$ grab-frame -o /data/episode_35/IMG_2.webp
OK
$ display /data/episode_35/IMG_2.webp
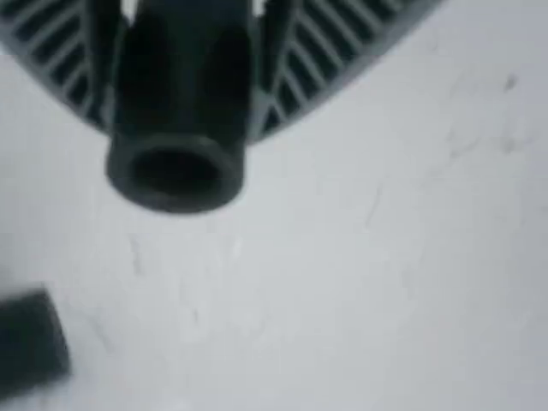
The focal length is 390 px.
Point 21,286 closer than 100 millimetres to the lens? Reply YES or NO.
NO.

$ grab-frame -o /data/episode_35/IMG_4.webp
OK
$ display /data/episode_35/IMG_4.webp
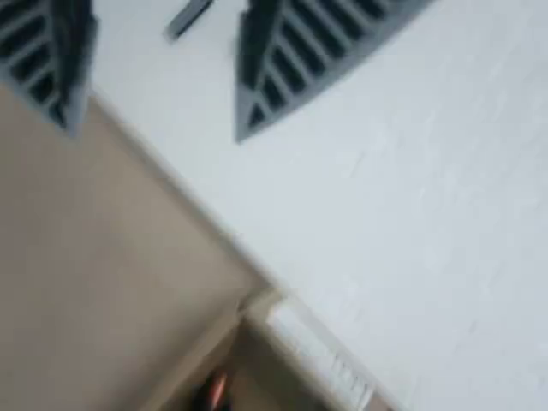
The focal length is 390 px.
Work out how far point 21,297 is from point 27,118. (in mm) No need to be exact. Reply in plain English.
Around 137 millimetres.

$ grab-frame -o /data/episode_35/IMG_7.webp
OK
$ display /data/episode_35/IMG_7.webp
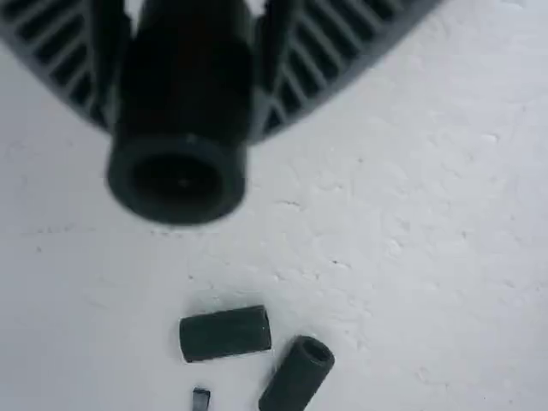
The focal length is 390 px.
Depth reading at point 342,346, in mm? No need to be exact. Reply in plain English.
It's 245 millimetres away.

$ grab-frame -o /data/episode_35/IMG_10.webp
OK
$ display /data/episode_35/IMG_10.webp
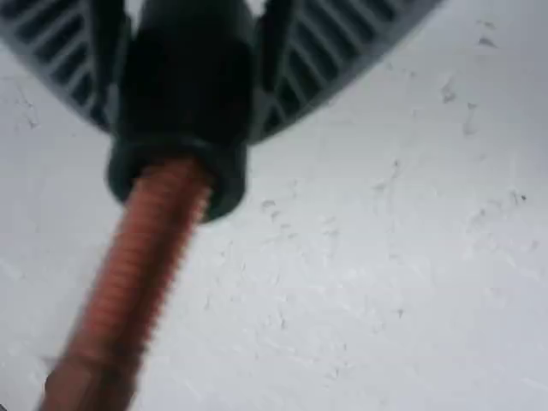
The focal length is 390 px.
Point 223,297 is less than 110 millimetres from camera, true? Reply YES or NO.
NO.

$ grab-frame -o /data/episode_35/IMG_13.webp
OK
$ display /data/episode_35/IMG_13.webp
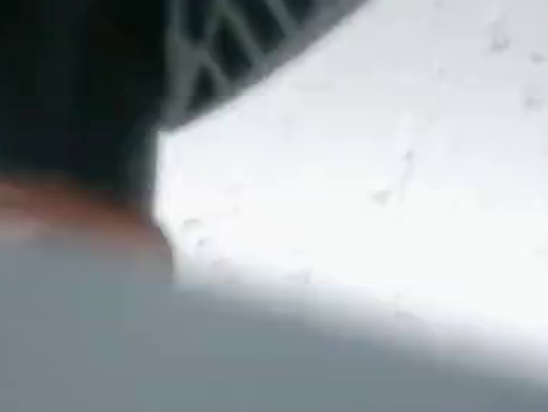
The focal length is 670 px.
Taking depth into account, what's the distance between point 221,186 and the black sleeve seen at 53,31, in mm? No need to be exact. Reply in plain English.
About 197 millimetres, straight-line.

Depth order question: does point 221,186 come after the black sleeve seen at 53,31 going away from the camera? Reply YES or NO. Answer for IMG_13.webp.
YES.

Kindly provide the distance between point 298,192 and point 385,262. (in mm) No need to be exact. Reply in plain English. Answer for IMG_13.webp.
Roughly 49 millimetres.

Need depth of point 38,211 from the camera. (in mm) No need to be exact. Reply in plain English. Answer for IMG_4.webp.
It's 291 millimetres away.

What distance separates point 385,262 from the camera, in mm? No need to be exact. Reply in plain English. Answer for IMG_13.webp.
The depth is 295 millimetres.

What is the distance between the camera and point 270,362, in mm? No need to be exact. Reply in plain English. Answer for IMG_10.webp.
Close to 206 millimetres.

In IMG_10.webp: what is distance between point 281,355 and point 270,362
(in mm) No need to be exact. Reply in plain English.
I'd say 7 millimetres.

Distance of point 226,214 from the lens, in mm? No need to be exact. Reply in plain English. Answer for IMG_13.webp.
Around 301 millimetres.

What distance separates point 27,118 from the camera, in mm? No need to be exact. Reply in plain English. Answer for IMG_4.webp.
307 millimetres or so.

